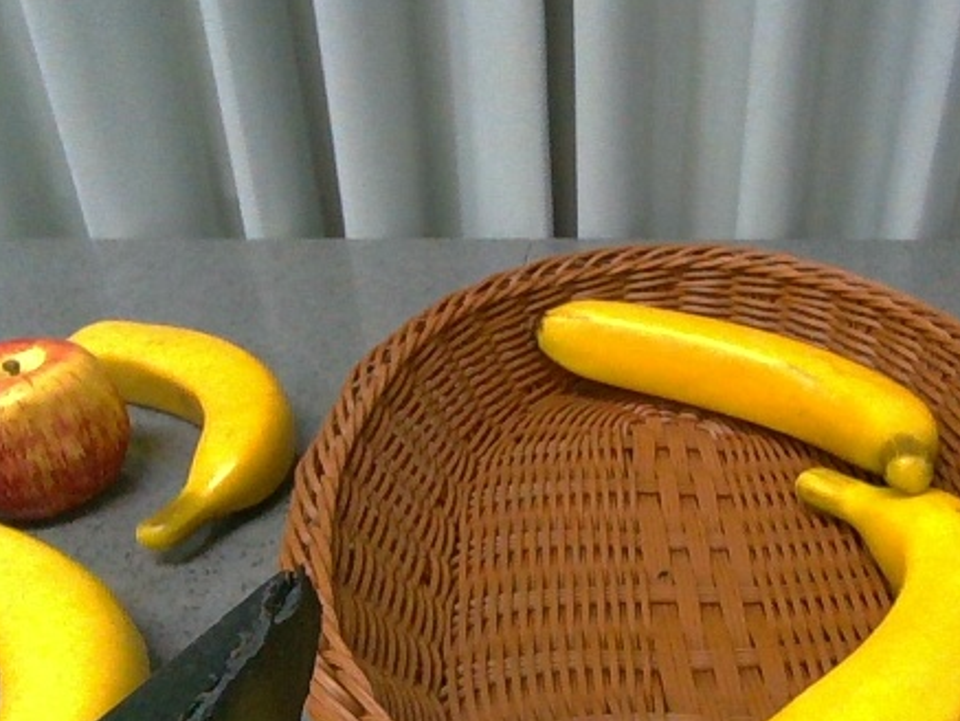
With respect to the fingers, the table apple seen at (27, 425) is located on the left.
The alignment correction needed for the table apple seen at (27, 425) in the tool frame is 0.222 meters to the left and 0.112 meters down.
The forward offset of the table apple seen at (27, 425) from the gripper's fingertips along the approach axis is 0.210 meters.
